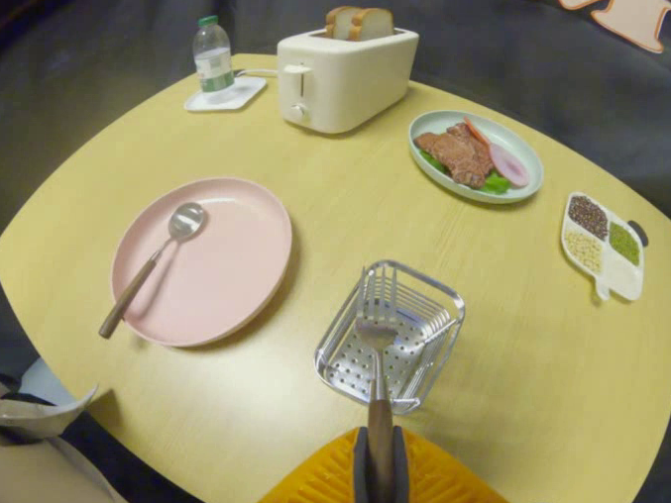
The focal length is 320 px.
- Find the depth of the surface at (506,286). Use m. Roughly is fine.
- 0.32 m
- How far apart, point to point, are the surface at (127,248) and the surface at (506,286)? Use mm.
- 432 mm
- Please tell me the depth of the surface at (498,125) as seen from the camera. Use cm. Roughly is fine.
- 44 cm
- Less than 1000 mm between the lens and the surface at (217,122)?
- Yes
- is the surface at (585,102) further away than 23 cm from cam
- Yes
